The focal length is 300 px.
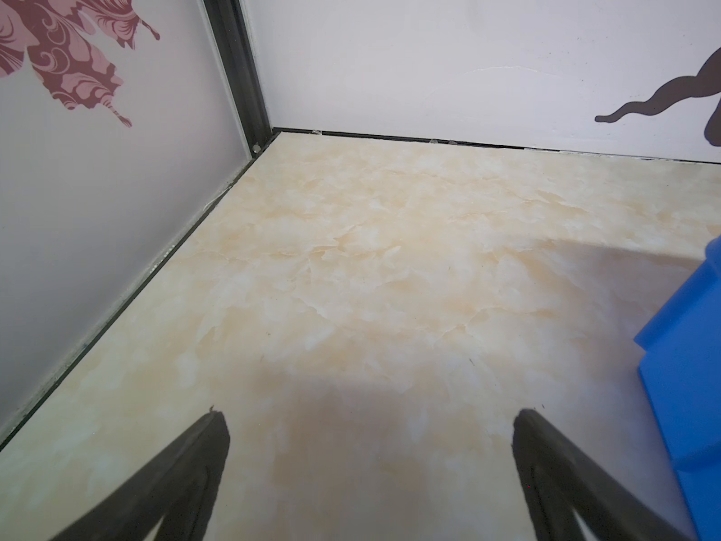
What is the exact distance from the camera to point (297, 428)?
7.06 inches

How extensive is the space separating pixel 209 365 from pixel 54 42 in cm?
25.4

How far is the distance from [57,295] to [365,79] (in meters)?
0.390

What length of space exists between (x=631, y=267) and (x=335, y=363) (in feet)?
0.826

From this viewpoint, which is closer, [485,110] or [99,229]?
[99,229]

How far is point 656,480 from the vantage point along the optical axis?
0.153 m

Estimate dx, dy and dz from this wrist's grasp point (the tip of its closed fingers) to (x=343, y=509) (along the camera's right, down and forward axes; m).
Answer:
(-0.009, 0.063, 0.059)

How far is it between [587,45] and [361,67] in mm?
262

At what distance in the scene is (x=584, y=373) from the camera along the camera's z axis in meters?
0.191

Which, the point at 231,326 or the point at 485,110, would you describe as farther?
the point at 485,110

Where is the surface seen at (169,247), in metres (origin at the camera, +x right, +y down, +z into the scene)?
(-0.213, -0.025, 0.341)

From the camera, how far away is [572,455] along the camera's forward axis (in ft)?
0.241

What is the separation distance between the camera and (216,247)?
0.280 metres

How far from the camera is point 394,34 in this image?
0.358 meters

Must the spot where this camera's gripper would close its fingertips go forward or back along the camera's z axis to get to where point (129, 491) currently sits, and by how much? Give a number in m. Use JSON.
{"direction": "back", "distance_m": 0.031}

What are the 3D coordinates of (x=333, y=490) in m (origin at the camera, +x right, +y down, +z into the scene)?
(-0.014, 0.106, 0.160)

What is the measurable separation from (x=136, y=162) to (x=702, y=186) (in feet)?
1.915

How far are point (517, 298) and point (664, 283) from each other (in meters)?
0.120

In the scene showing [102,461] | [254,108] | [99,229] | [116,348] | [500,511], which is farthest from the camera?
[254,108]

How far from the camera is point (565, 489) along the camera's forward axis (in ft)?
0.236

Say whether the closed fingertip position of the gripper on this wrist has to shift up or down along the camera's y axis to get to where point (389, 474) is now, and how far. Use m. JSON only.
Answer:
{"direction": "down", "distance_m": 0.053}

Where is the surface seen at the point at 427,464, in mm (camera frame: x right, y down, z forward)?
(36, 96, 164)

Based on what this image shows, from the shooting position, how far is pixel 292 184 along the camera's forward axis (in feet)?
1.125

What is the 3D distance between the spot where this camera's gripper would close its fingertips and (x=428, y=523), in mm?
91

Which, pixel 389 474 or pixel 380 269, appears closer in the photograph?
pixel 389 474

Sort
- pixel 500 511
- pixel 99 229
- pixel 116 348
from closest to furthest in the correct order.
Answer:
pixel 500 511 → pixel 116 348 → pixel 99 229

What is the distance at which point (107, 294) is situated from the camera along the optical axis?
0.936ft
